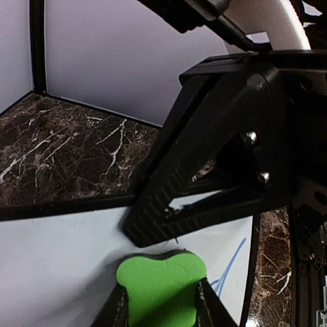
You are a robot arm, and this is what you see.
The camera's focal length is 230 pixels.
**Question:** Given 0.2 m, is the point at (x=138, y=132) nearer the camera than that? Reply YES or NO.
**Answer:** NO

**Question:** Along the viewing direction, how far away is the green eraser @ (x=159, y=280) (meters)?
**Answer:** 0.083

**Question:** How much farther into the scene does the point at (x=19, y=48) lie than the point at (x=245, y=238) (meters)?
**Answer:** 0.362

**Question:** I want to know how far the point at (x=215, y=28) is from the camera. In meters, please.
**Answer:** 0.083

**Question:** I'd like the distance from the camera to the point at (x=255, y=65). In meters, please.
**Answer:** 0.080

**Question:** Measure how far the point at (x=19, y=48) and the green eraser @ (x=159, y=280) are from each other. In meters, please.
**Answer:** 0.650

